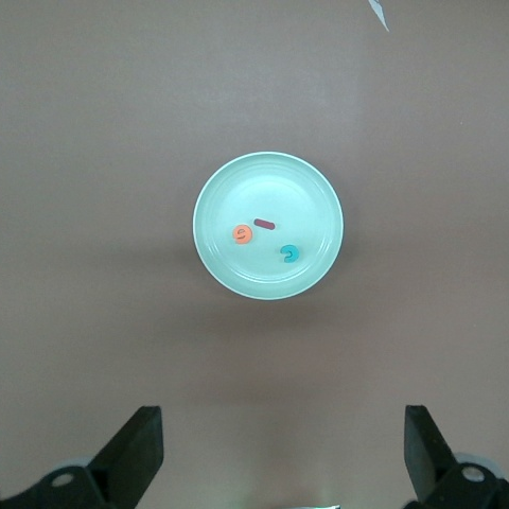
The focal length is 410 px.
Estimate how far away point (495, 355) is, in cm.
66.3
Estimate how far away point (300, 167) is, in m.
0.537
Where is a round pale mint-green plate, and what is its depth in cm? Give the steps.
Pixel: (276, 188)
Edge pixels: (193, 225), (343, 225)
Size in the image = 343 - 193 = 150 px
True size ~ 19.7 cm
Distance = focal length * true size / size in the image = 410 * 19.7 / 150 = 53.8 cm
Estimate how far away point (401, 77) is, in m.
0.546
